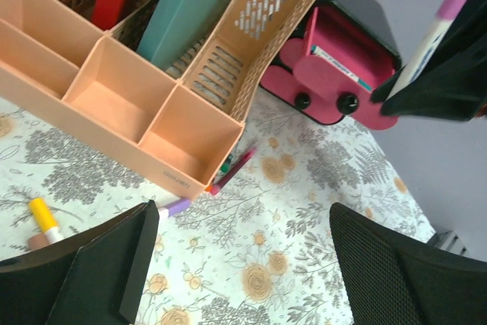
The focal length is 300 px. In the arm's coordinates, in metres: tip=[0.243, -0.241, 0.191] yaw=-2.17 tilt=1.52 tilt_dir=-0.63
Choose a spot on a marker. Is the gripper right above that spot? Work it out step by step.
Marker: at (245, 158)
Spot straight below the gripper: (139, 286)
Offset right in the image ≈ 0.107 m
Offset up in the image ≈ 0.188 m
Image right, in the arm's axes = (cos(yaw), sin(yaw)) = (cos(-2.17), sin(-2.17)) = (-0.564, -0.826)
Image up, in the arm's axes = (-sin(yaw), cos(yaw)) = (0.826, -0.564)
Move = offset right * image right + offset up * image up = 0.107 * (-0.564, -0.826) + 0.188 * (0.826, -0.564) = (0.095, -0.194) m
Goal = tip + move = (0.243, -0.241) + (0.095, -0.194) = (0.338, -0.435) m
Distance to move = sqrt(0.095^2 + (-0.194)^2) = 0.216 m
Lined up (within 0.02 m)? 0.216 >= 0.02, so no
